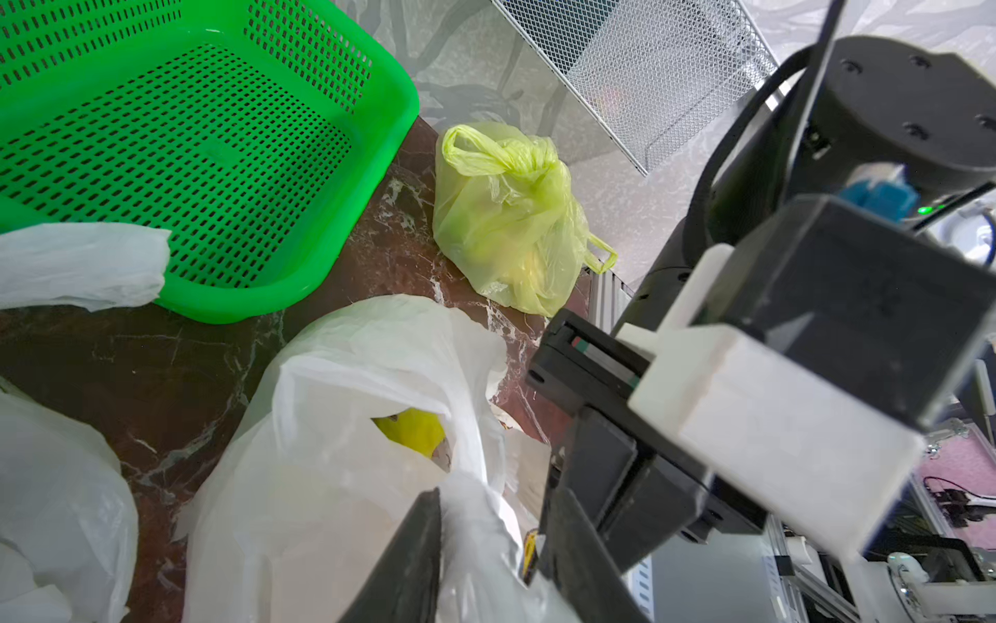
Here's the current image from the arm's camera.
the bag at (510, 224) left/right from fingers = 2 centimeters to the right
